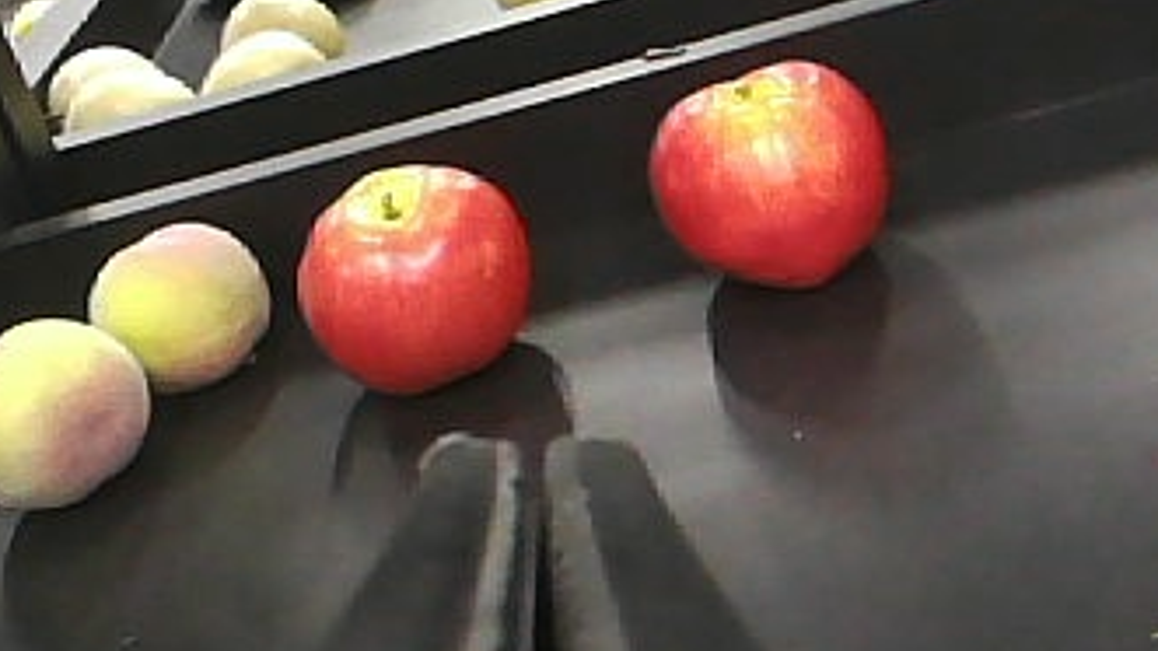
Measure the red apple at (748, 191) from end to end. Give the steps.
Physical size ~ 9.4 cm
Opposite edges: (666, 220), (884, 144)
Apparent size = sqrt((884 - 666)**2 + (220 - 144)**2) = 231 px
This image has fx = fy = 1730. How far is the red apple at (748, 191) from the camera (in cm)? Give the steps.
Distance = focal length * physical size / apparent size = 1730 * 9.4 / 231 = 70.4 cm
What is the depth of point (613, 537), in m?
0.10
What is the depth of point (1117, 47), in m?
0.80
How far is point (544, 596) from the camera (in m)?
0.10
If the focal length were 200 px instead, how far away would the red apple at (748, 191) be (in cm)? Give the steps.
Distance = focal length * physical size / apparent size = 200 * 9.4 / 231 = 8.1 cm
